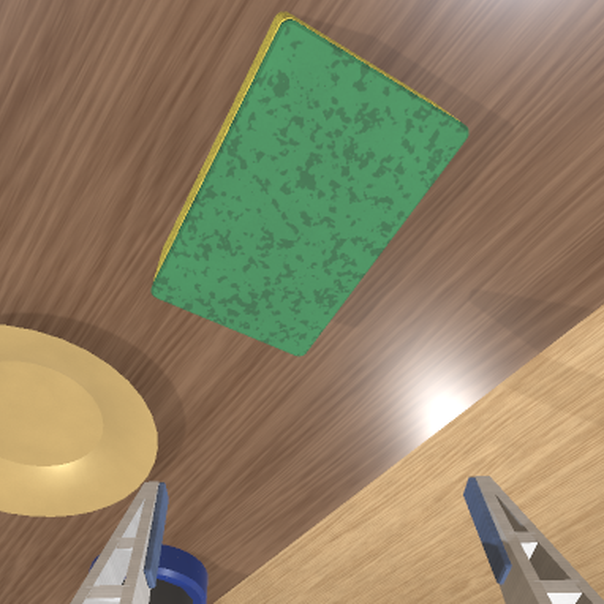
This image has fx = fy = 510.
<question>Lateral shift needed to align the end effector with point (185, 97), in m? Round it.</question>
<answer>Left by 0.04m.</answer>
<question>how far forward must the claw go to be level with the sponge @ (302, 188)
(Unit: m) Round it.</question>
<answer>Roughly 0.11m.</answer>
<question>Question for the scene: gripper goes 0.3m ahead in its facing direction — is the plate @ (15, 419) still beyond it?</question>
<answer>No.</answer>
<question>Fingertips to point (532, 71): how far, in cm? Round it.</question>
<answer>Roughly 18cm.</answer>
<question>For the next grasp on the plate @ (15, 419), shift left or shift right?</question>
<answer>Left.</answer>
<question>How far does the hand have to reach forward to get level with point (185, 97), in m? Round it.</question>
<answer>Roughly 0.14m.</answer>
